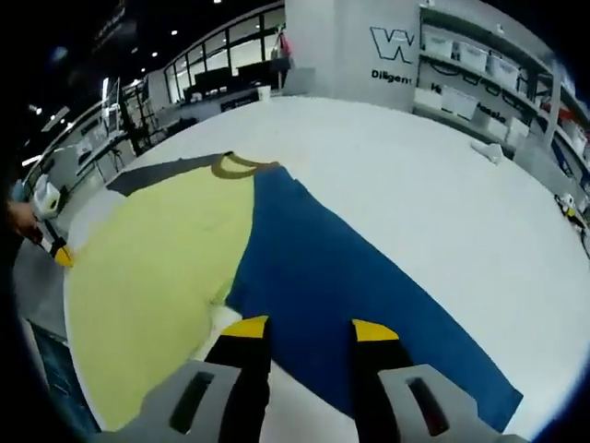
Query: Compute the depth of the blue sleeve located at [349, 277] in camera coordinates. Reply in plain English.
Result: Looks like 15.9 centimetres.
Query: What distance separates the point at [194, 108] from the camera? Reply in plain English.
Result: Looks like 182.4 centimetres.
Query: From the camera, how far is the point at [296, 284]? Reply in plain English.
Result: About 15.6 centimetres.
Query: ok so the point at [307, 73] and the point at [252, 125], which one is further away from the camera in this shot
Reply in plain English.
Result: Looks like the point at [307, 73].
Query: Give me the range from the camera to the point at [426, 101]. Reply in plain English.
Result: Looks like 123.8 centimetres.
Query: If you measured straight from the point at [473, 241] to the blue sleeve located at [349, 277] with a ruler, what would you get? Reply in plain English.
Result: Roughly 17.5 centimetres.
